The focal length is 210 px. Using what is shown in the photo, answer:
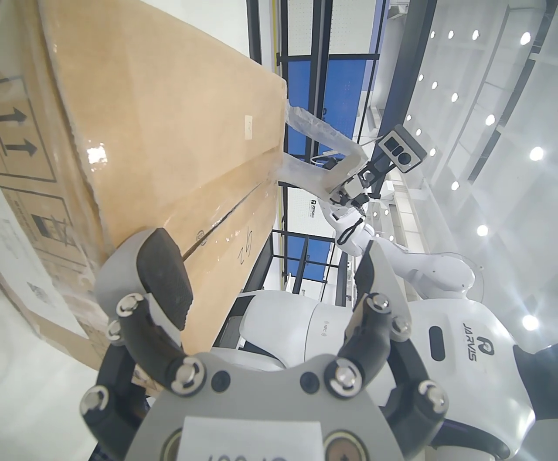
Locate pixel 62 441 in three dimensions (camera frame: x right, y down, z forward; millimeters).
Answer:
(-249, 253, 214)

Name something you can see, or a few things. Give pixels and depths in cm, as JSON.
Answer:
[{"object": "box", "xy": [166, 132], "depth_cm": 10.0}]

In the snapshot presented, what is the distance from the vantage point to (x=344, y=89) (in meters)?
2.307

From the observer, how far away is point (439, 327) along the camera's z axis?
399 millimetres

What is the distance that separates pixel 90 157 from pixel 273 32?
2889mm

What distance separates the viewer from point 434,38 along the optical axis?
4.695 meters

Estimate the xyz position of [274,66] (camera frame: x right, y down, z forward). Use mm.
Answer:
(85, -1861, 2249)

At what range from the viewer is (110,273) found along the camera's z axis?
0.253ft

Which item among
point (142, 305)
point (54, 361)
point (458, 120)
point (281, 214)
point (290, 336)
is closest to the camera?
point (142, 305)

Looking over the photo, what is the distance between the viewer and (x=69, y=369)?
0.227 meters

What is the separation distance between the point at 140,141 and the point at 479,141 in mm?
6559

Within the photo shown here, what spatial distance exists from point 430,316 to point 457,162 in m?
6.392

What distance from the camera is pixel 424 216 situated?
5281 mm

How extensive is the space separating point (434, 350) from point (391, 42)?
3038mm

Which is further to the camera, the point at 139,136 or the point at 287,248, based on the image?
the point at 287,248

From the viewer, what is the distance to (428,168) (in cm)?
564.3

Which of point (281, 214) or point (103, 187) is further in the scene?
point (281, 214)

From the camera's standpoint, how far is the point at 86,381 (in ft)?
0.807
